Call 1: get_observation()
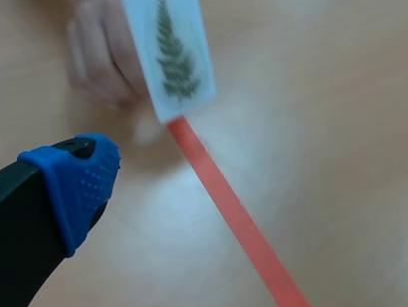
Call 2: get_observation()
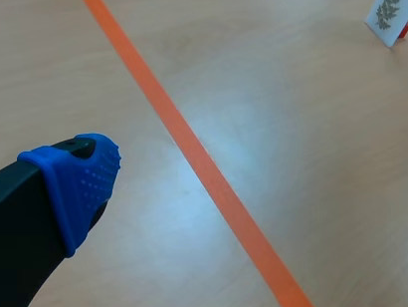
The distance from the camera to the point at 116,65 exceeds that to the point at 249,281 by one hundred nine millimetres.
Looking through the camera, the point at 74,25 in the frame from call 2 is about four hundred twenty-two millimetres away.
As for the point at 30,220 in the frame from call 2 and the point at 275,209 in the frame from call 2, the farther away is the point at 275,209 in the frame from call 2.
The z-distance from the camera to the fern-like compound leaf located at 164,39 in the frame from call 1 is two hundred seventy-three millimetres.
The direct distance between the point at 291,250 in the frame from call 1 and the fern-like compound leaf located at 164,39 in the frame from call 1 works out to one hundred eighty-three millimetres.
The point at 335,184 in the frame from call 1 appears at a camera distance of three hundred thirty-four millimetres.
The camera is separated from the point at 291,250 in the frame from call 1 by two hundred ninety-nine millimetres.
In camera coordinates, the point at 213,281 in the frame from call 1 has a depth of two hundred eighty-three millimetres.
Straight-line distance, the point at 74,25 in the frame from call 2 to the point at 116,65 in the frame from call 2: seventy-six millimetres.
